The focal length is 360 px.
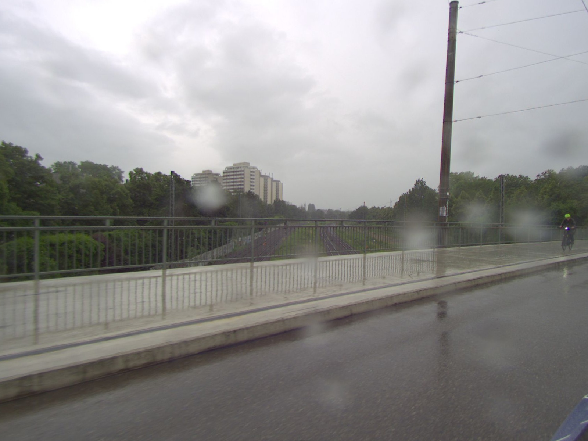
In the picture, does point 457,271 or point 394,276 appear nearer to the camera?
point 394,276

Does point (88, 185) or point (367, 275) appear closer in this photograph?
point (367, 275)

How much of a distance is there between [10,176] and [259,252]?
4473 cm

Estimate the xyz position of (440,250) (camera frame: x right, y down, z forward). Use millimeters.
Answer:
(6116, 1196, 15055)

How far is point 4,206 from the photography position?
37.9 m

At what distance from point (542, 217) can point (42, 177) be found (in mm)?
79417

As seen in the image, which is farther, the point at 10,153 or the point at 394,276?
the point at 10,153

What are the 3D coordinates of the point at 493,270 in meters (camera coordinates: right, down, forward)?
(5.35, 1.28, 9.66)

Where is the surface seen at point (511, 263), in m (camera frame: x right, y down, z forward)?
(6.74, 1.28, 11.14)

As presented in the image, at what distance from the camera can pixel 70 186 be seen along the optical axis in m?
54.1

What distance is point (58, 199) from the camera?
46438 mm

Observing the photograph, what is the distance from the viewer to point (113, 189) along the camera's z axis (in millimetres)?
63890

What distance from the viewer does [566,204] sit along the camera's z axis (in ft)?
205

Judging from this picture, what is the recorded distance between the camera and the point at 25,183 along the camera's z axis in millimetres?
43226

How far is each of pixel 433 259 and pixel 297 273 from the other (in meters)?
5.69

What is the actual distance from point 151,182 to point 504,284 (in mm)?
73587

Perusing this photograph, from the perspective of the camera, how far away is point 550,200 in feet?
237

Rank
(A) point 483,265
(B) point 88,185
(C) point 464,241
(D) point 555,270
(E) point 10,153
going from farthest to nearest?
(B) point 88,185, (E) point 10,153, (C) point 464,241, (D) point 555,270, (A) point 483,265

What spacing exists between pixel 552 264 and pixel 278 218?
31.3 ft

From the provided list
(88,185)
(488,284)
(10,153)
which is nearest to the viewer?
(488,284)

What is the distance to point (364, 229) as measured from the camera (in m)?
13.1

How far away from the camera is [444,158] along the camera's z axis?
56.3ft

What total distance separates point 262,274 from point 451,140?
13007 millimetres
